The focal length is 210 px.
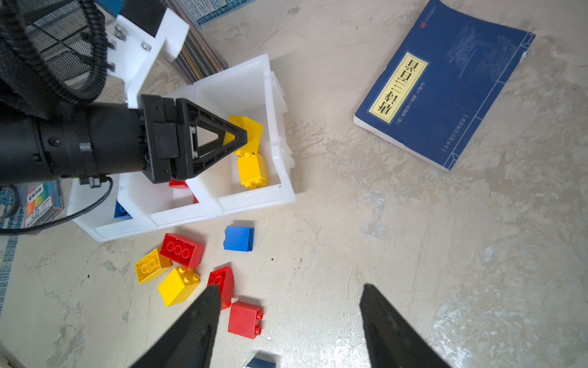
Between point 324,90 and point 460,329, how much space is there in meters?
0.322

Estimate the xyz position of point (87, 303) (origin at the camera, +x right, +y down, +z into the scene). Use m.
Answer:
(-0.370, 0.208, 0.376)

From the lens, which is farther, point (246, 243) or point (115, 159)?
point (246, 243)

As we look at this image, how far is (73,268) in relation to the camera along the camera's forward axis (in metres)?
0.409

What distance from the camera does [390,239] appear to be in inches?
9.91

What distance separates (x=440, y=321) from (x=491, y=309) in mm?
49

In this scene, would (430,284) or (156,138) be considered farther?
(430,284)

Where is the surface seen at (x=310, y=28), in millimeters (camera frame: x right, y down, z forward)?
(33, -251, 362)

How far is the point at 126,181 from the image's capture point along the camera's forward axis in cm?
30.2

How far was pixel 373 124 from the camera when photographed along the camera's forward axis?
270 millimetres

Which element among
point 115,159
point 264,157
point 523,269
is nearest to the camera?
point 115,159

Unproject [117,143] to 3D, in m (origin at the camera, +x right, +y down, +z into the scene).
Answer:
(-0.140, -0.028, 0.167)

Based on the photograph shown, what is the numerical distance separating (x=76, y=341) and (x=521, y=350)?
0.631 m

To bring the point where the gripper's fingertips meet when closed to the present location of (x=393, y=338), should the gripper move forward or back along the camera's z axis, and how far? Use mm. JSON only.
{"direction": "back", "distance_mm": 27}

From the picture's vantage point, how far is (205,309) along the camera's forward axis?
0.080 metres

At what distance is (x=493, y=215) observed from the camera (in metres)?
0.226

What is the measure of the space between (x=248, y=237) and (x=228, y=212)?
0.141ft

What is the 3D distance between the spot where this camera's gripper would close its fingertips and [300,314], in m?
0.201

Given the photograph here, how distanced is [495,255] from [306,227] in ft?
0.681

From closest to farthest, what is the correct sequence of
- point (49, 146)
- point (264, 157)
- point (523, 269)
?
1. point (49, 146)
2. point (523, 269)
3. point (264, 157)

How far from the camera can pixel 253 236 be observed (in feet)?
1.005

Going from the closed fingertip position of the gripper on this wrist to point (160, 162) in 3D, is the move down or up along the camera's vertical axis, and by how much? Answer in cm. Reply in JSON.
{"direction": "up", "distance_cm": 6.5}

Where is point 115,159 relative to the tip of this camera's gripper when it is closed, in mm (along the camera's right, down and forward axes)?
(-142, -67, 75)

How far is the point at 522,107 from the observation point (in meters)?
0.240

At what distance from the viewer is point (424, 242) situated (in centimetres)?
24.0

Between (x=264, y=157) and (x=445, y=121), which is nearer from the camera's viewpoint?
(x=445, y=121)

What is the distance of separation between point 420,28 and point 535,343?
347mm
